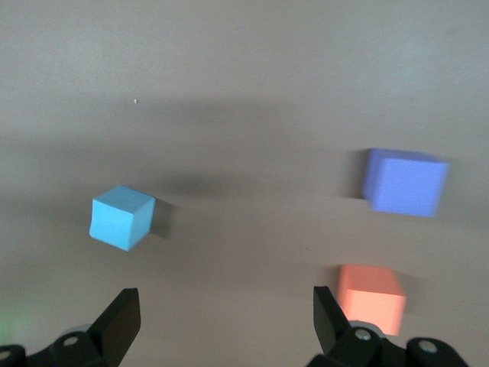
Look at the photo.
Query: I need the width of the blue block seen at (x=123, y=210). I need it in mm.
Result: approximately 87 mm
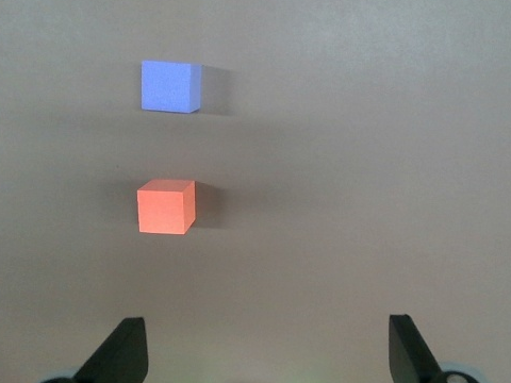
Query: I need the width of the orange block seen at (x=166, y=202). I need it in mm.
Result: approximately 72 mm
